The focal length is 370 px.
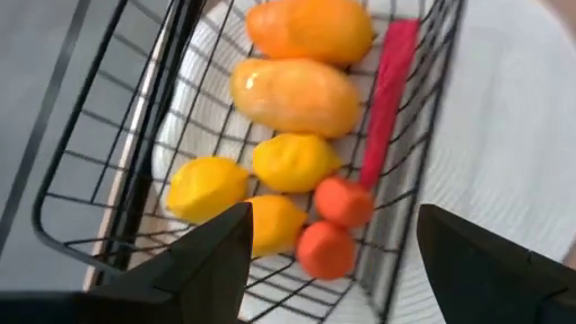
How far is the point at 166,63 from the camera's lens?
1.266 feet

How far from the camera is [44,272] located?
1497 millimetres

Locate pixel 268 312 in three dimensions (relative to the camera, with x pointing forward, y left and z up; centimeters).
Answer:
(28.4, 1.5, -11.6)

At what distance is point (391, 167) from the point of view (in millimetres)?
296

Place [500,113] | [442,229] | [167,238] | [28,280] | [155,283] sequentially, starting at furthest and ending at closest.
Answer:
[28,280], [167,238], [500,113], [442,229], [155,283]

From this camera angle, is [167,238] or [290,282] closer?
[290,282]

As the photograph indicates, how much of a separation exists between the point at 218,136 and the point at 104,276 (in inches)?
6.48

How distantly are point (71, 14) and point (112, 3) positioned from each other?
23.7cm

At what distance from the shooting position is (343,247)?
0.271m

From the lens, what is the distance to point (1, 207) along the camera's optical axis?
1.655 m

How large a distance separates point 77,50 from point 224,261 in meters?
2.019

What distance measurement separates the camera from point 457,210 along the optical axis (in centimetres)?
27.5

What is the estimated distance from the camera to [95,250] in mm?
366

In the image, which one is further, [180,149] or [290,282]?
[180,149]

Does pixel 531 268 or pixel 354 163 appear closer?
pixel 531 268

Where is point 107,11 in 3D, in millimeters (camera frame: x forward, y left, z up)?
(1768, 852, 714)

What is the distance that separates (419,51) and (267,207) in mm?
188

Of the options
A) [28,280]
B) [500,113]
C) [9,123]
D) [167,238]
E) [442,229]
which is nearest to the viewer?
[442,229]

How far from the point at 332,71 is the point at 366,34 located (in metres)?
0.047

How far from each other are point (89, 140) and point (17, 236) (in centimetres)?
49.5

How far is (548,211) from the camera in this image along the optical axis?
0.838 ft

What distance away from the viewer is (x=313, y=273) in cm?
27.2

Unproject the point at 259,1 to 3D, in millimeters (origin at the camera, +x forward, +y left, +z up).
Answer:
(377, 29, 166)
